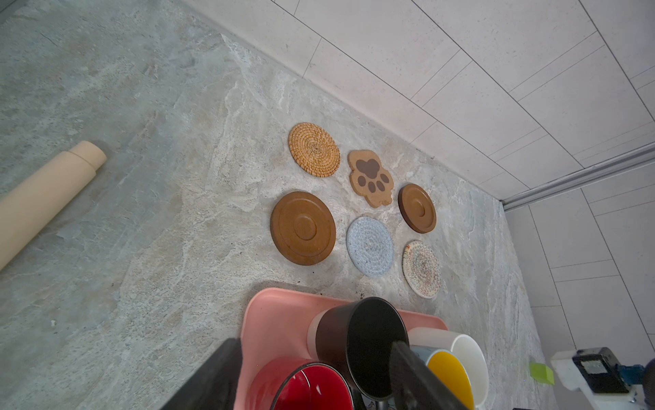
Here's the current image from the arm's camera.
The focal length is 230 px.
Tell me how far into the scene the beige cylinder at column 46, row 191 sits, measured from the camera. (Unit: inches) about 8.3 in
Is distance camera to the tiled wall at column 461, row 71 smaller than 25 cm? no
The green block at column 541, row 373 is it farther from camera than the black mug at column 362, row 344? yes
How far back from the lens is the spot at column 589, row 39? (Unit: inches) about 15.9 in
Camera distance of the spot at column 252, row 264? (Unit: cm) about 30.7 cm
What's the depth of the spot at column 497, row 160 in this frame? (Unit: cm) about 66.1 cm
